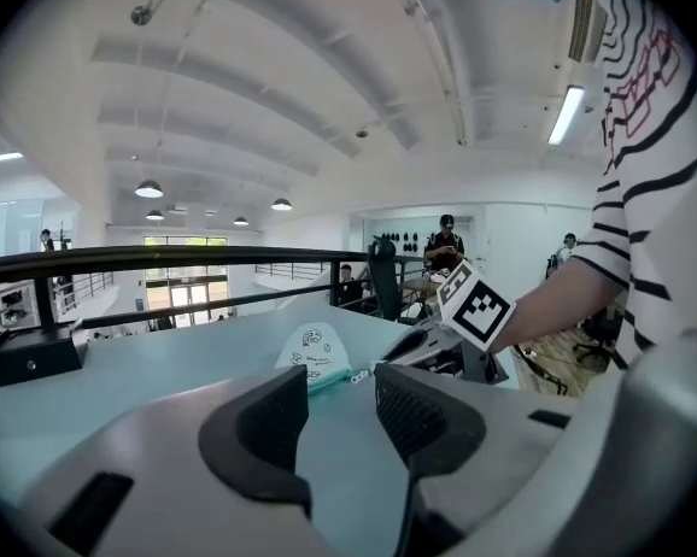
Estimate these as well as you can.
dist the spot at pixel x=332, y=242 to the pouch at x=314, y=352, in feet? Tell me briefly. Close to 17.2 ft.
What depth does the camera see the spot at pixel x=332, y=242 at, in feet? Tell me briefly. It's 17.8 ft away.
Pick the nearer of the spot at pixel x=363, y=142 and the pouch at x=314, y=352. Tell me briefly. The pouch at x=314, y=352 is closer to the camera.
From where the camera stands, is the spot at pixel x=461, y=177 or the spot at pixel x=222, y=294 closer? Tell me briefly. That's the spot at pixel x=461, y=177.
Can you tell if the spot at pixel x=417, y=150 is closer to the camera than the spot at pixel x=363, y=245? (yes/no) yes
Find the depth of the spot at pixel x=417, y=253. Give it in feet. Tell me briefly. Roughly 18.7 ft from the viewpoint.
